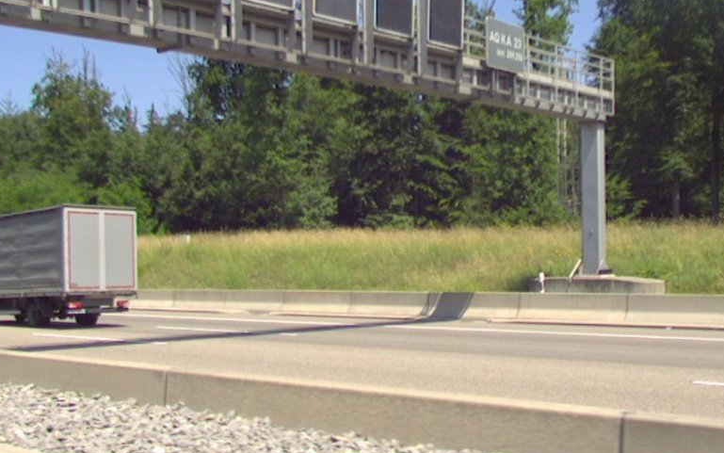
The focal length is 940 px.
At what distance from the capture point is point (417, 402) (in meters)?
10.6

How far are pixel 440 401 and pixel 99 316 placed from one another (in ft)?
55.3

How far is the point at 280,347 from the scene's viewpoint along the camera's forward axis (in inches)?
765

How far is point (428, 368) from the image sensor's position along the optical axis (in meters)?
14.6

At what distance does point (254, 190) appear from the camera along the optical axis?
6365 centimetres

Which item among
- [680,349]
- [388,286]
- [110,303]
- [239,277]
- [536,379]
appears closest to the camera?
[536,379]

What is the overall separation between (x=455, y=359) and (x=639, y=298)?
1058cm

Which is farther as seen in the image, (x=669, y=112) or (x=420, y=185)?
(x=420, y=185)

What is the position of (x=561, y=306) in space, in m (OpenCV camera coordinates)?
(5.70, 2.23, 26.55)

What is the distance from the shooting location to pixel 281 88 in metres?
64.8

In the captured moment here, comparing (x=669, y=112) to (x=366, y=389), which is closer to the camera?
(x=366, y=389)

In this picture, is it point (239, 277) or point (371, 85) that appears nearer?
point (239, 277)

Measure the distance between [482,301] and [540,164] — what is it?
26.8 meters

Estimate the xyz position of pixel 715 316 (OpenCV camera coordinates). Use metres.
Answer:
(8.95, 2.22, 23.36)

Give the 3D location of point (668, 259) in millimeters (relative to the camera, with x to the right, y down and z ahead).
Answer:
(10088, 1059, 30461)

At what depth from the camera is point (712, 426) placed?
8.45 metres

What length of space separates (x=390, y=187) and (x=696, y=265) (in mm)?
48862

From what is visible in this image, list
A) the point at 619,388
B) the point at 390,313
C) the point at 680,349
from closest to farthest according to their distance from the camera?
the point at 619,388
the point at 680,349
the point at 390,313

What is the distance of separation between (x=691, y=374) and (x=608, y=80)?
60.4ft

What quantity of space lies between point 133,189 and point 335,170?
16594mm

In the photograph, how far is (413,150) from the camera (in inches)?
3063

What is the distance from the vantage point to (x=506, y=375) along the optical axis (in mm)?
13399

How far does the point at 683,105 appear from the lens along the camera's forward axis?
5536 centimetres
